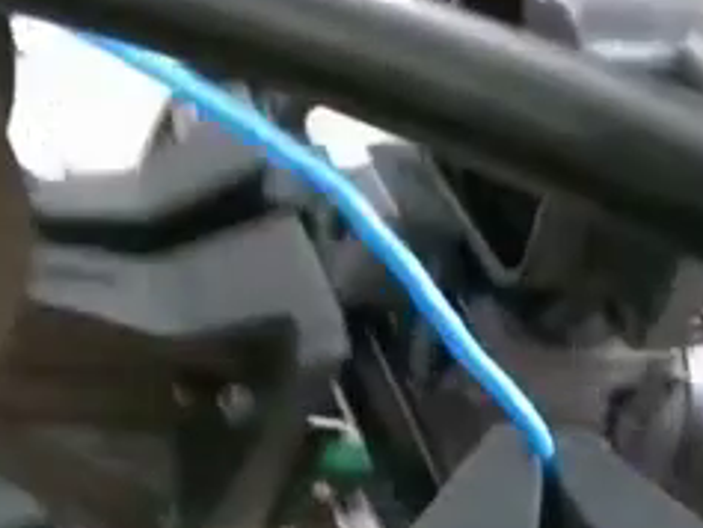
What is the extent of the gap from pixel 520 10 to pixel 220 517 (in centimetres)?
10.4

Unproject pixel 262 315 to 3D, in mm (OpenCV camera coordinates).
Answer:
(-13, 8, 151)

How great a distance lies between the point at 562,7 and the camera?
0.518 feet

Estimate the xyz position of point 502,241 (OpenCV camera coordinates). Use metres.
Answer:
(0.028, -0.004, 0.176)

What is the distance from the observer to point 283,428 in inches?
6.23

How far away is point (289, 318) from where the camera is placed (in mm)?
152

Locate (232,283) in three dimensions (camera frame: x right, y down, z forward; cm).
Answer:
(-1.8, 0.3, 15.1)

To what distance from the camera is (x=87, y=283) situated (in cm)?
14.8

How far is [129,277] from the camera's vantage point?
150 mm

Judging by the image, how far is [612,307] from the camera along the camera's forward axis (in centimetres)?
16.6

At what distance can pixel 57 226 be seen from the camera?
147mm

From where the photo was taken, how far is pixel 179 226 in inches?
6.10

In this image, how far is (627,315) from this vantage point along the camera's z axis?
0.546 feet
